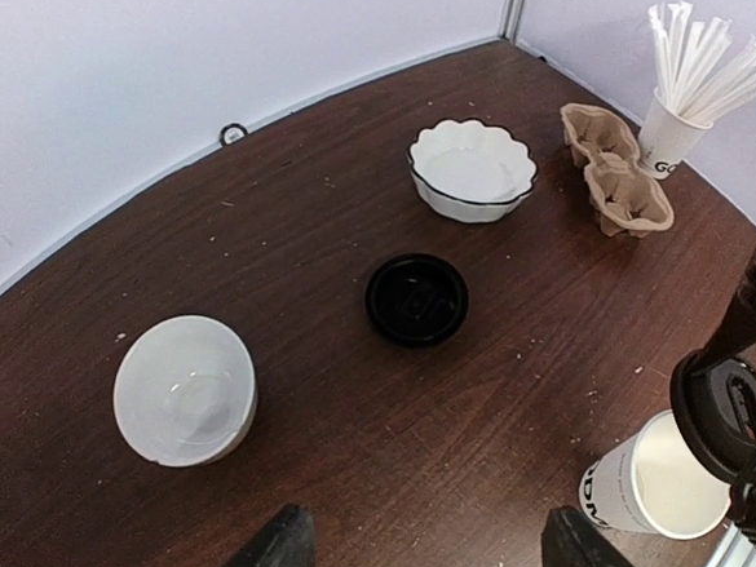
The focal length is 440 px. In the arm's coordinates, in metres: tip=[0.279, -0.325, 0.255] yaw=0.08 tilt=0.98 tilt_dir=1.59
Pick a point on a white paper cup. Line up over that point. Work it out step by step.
White paper cup: at (648, 486)
Spot straight below the gripper: (399, 540)
Error right in the picture ≈ 0.161 m
Error up in the picture ≈ 0.023 m
Picture right, in the arm's axes = (cos(yaw), sin(yaw)) = (cos(0.08), sin(0.08)) = (0.997, 0.080)
Picture up, in the arm's axes = (-sin(yaw), cos(yaw)) = (-0.080, 0.997)
Move = error right × picture right + error up × picture up = 0.161 × (0.997, 0.080) + 0.023 × (-0.080, 0.997) = (0.159, 0.036) m
Target = tip + move = (0.279, -0.325) + (0.159, 0.036) = (0.438, -0.289) m
Distance to move = √(0.159² + 0.036²) = 0.163 m
Lined up already (within 0.02 m)? 0.163 ≥ 0.02, so no
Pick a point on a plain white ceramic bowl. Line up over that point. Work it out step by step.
Plain white ceramic bowl: at (185, 382)
Spot straight below the gripper: (399, 540)
Error right in the picture ≈ -0.181 m
Error up in the picture ≈ 0.107 m
Picture right, in the arm's axes = (cos(yaw), sin(yaw)) = (cos(0.08), sin(0.08)) = (0.997, 0.080)
Picture up, in the arm's axes = (-sin(yaw), cos(yaw)) = (-0.080, 0.997)
Move = error right × picture right + error up × picture up = -0.181 × (0.997, 0.080) + 0.107 × (-0.080, 0.997) = (-0.189, 0.092) m
Target = tip + move = (0.279, -0.325) + (-0.189, 0.092) = (0.090, -0.233) m
Distance to move = √((-0.189)² + 0.092²) = 0.210 m
Lined up already (within 0.02 m)? 0.210 ≥ 0.02, so no
